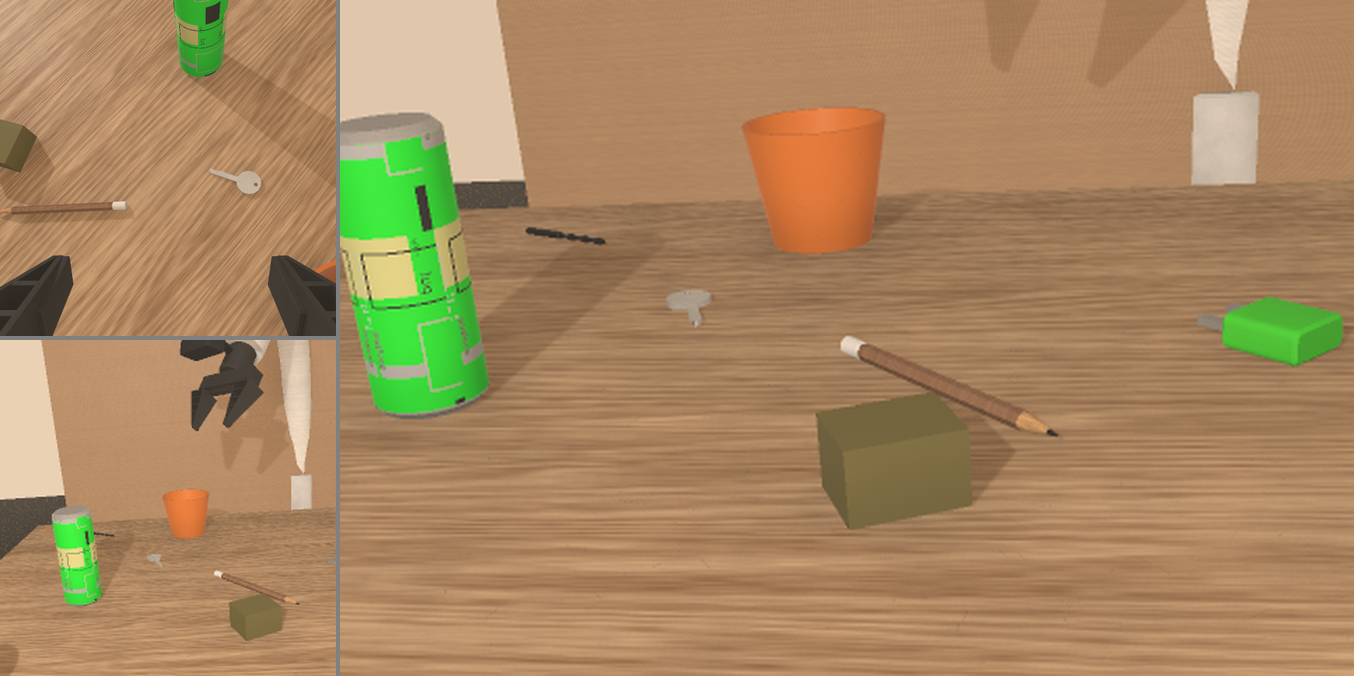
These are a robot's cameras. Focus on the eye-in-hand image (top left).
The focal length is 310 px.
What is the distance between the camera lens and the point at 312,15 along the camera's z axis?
39.1 centimetres

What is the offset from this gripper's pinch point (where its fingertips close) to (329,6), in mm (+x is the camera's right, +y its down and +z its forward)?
(203, -239, 287)

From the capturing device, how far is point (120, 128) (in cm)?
36.8

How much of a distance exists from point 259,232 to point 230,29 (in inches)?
10.14

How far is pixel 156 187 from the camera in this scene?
340 millimetres

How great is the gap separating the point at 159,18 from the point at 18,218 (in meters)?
0.308

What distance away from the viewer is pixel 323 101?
35.2cm

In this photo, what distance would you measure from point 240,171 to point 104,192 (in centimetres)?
15.1

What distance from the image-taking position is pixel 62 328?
0.304 metres

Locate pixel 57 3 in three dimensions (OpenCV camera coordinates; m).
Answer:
(-0.159, -0.236, 0.444)

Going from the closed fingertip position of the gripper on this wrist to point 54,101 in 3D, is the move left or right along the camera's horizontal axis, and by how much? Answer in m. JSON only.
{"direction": "left", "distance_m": 0.143}

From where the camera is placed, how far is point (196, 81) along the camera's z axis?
0.378 m

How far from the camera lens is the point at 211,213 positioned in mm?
325

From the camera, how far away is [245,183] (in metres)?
0.328

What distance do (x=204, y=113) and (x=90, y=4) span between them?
238mm

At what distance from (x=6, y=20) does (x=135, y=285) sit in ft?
1.337

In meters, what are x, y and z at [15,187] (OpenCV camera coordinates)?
(-0.177, 0.022, 0.358)

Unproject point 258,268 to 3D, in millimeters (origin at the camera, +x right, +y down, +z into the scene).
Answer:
(89, 98, 303)

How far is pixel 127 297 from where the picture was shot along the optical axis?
307 mm

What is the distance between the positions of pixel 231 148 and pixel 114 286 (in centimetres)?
19.1
